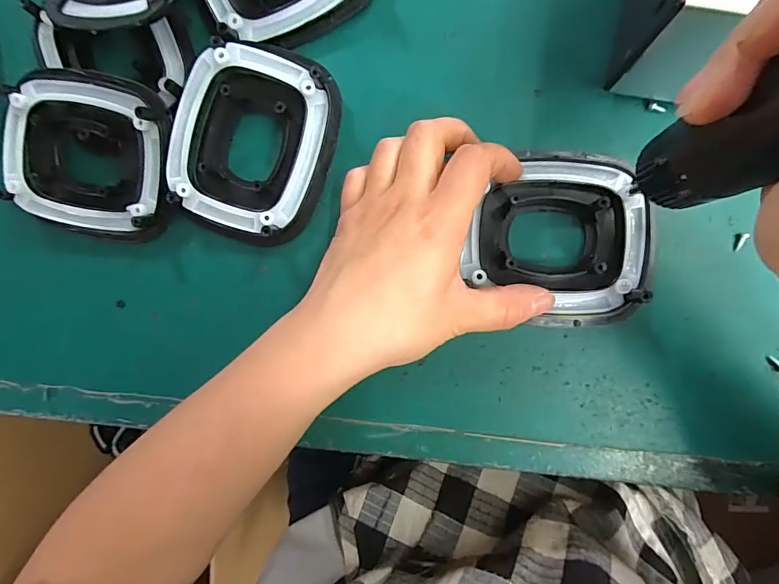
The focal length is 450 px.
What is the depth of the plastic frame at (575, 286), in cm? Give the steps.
Opposite edges: (465, 242), (651, 242)
True size ≈ 10.1 cm
Size in the image = 651 − 465 = 186 px
Depth = focal length × true size / size in the image = 450 × 10.1 / 186 = 24.4 cm
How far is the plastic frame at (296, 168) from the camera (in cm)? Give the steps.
Opposite edges: (282, 49), (225, 234)
True size ≈ 11.1 cm
Size in the image = √((282 − 225)² + (234 − 49)²) = 194 px
Depth = focal length × true size / size in the image = 450 × 11.1 / 194 = 25.7 cm
